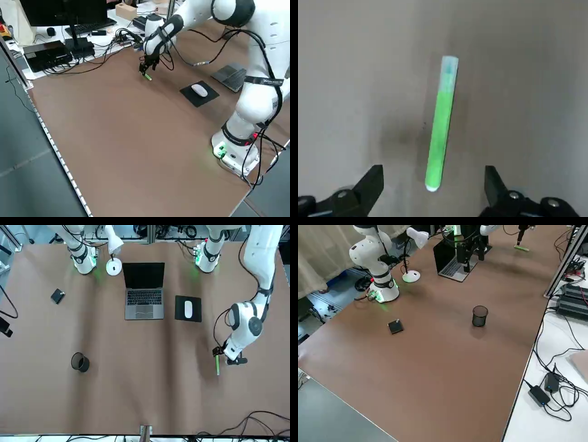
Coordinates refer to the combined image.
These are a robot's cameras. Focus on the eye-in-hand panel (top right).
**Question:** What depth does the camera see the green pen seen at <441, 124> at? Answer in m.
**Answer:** 0.169 metres.

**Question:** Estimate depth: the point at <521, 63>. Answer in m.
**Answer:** 0.172 metres.

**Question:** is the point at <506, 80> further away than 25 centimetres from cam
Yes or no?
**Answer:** No.

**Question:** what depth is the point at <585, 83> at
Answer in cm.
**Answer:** 17.5 centimetres.

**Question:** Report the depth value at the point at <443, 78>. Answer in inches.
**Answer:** 6.6 inches.

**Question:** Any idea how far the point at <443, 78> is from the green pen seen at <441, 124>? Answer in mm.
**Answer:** 42 millimetres.

